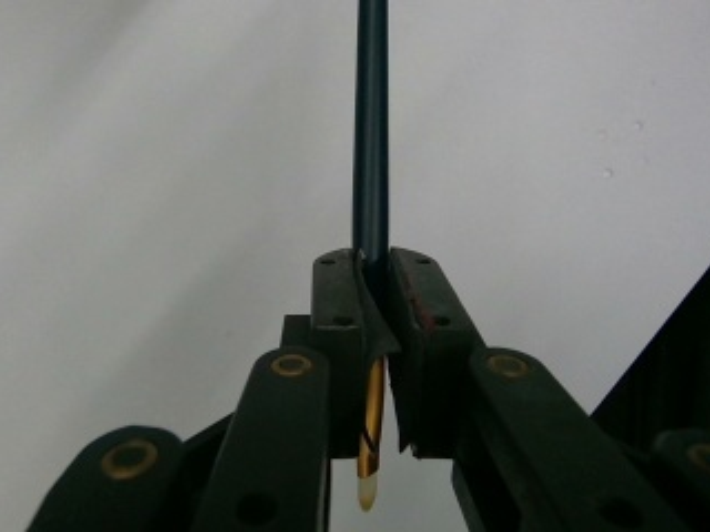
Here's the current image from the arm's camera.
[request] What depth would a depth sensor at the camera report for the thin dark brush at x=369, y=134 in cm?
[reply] Around 9.0 cm.
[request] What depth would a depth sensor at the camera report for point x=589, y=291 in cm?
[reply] Around 20.1 cm.
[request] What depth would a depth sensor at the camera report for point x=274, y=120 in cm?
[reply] Around 19.4 cm.
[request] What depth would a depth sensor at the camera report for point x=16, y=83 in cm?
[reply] Around 18.8 cm.
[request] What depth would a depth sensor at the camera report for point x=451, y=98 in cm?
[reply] Around 19.8 cm.
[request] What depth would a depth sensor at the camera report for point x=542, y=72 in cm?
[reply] Around 20.0 cm.
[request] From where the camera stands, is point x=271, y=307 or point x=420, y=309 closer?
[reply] Point x=420, y=309.
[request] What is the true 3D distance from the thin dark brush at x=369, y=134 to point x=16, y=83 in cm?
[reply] Around 17.9 cm.
